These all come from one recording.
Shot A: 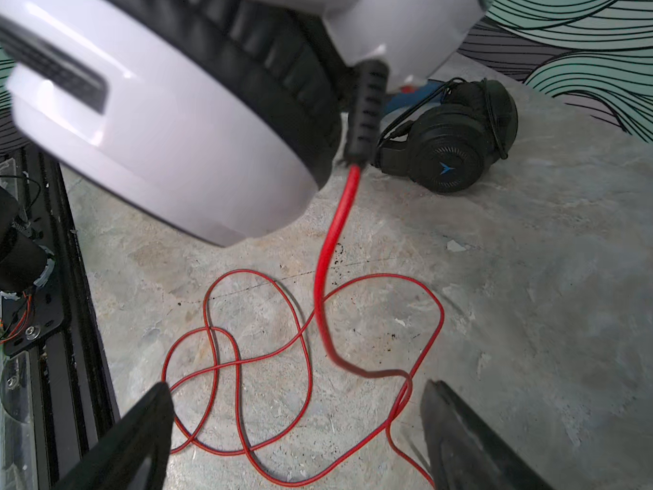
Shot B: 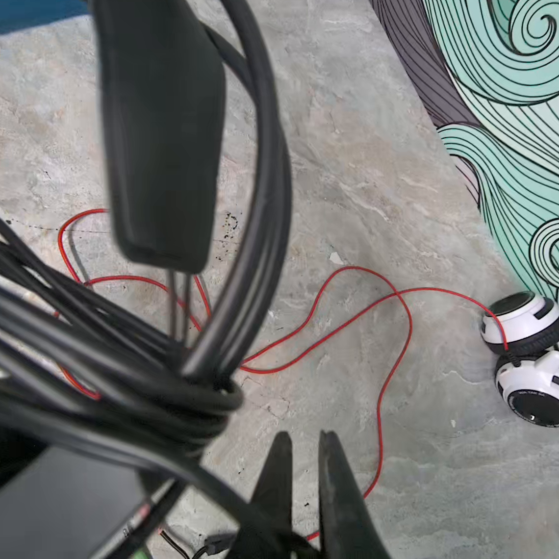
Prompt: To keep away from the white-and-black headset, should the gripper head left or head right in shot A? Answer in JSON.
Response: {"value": "right"}

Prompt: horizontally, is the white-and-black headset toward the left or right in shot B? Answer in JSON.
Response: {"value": "right"}

